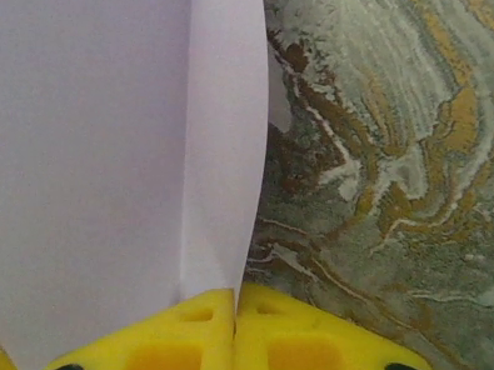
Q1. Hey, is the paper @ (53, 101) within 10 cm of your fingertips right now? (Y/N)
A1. Y.

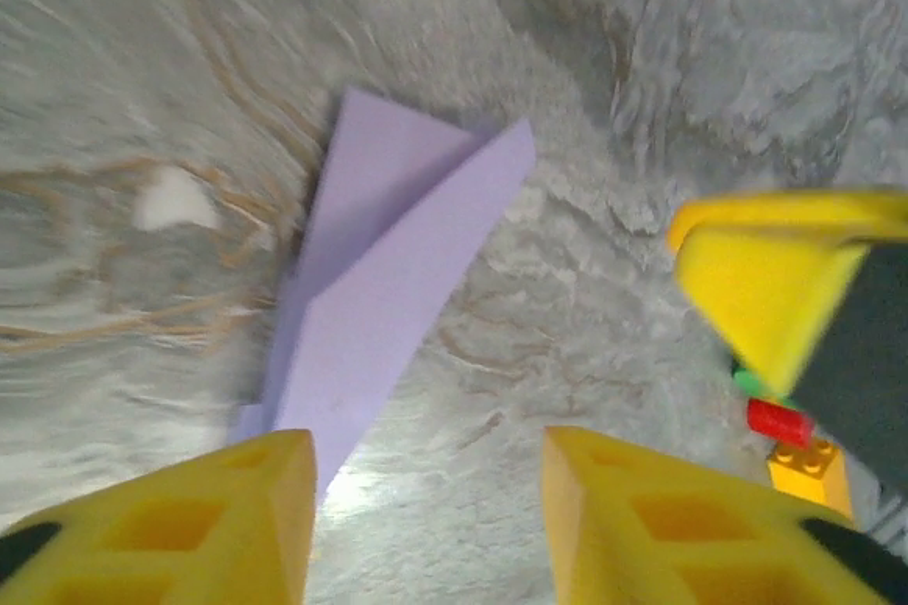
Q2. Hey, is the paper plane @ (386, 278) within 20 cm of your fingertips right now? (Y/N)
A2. Y.

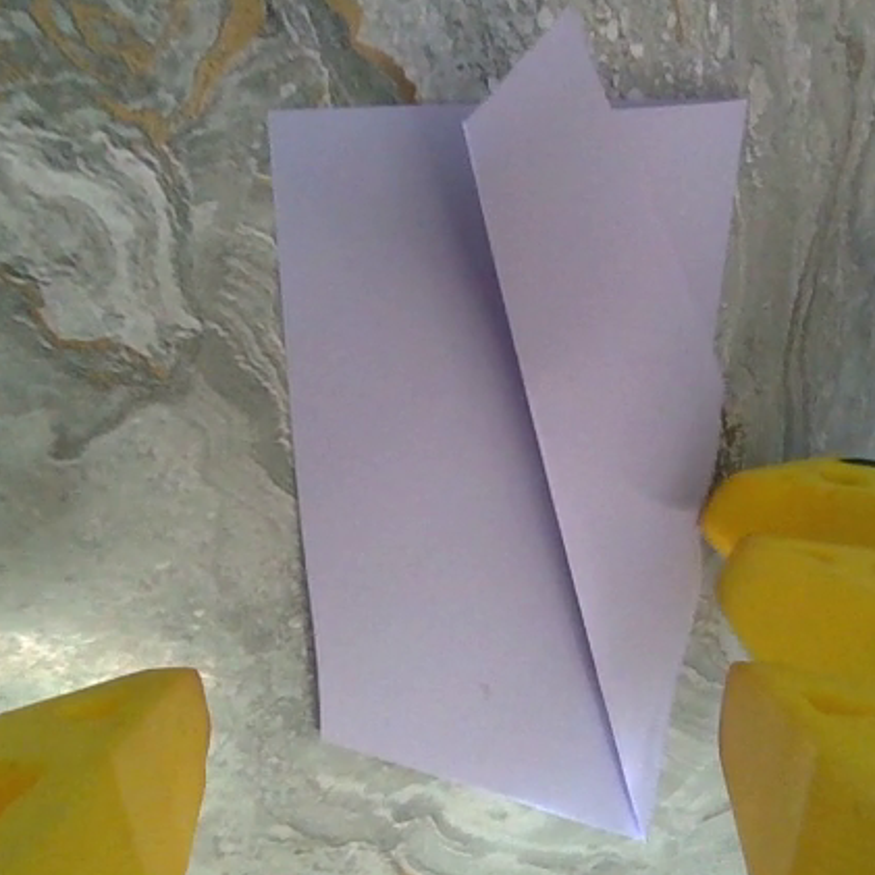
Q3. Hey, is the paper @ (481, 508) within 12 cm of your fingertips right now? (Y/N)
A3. Y.

